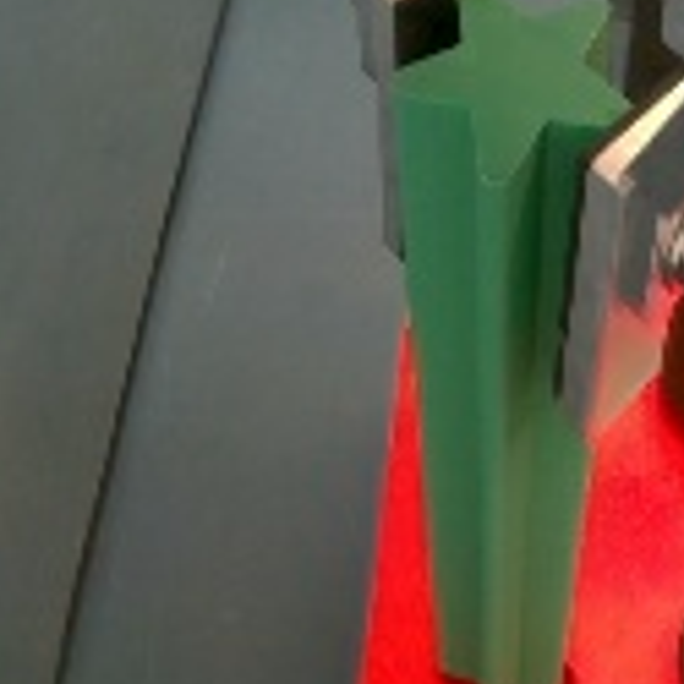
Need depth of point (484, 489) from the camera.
approximately 16.2 cm

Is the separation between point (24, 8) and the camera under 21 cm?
no

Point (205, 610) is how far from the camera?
approximately 31.5 cm

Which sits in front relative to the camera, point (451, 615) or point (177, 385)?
point (451, 615)

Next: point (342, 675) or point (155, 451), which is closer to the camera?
point (342, 675)

